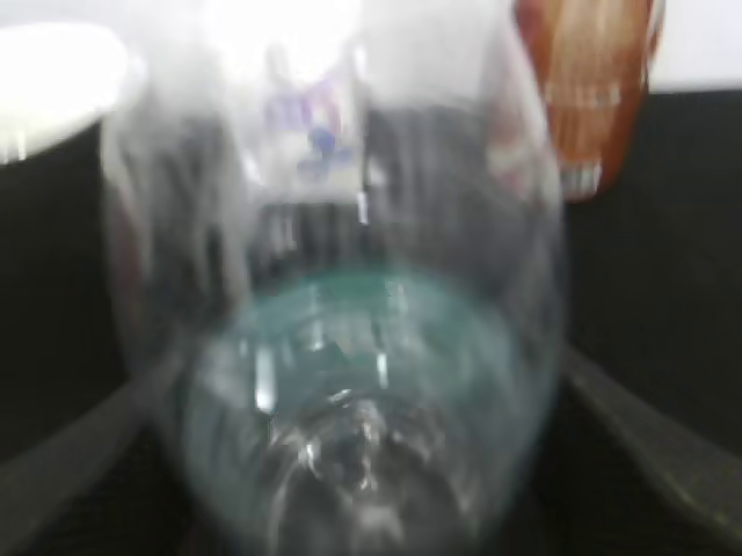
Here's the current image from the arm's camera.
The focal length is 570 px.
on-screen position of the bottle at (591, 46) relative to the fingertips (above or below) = above
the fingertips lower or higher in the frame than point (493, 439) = higher
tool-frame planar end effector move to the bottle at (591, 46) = right 3.0 inches / up 2.3 inches
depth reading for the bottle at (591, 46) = 7.5 inches
